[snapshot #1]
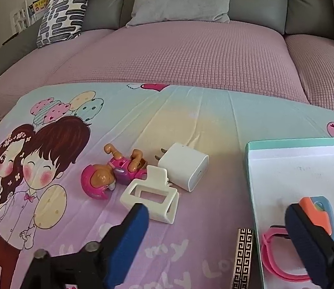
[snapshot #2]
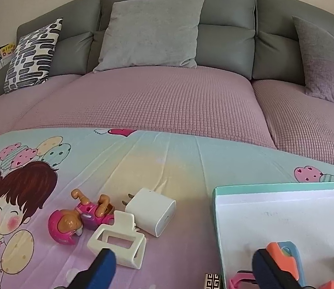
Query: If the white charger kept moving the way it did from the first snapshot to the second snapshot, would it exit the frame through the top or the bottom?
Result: The bottom.
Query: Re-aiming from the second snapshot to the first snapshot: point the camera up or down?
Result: Down.
